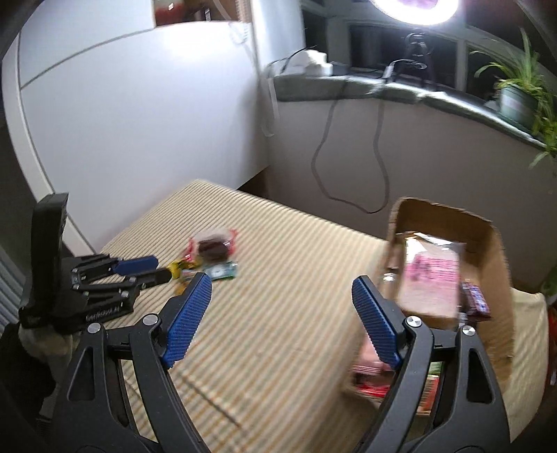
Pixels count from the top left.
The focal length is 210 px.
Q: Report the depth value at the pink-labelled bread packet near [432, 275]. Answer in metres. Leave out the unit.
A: 0.195
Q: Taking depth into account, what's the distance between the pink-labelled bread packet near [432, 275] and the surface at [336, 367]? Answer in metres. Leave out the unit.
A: 0.147
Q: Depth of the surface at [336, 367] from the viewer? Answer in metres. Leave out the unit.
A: 0.177
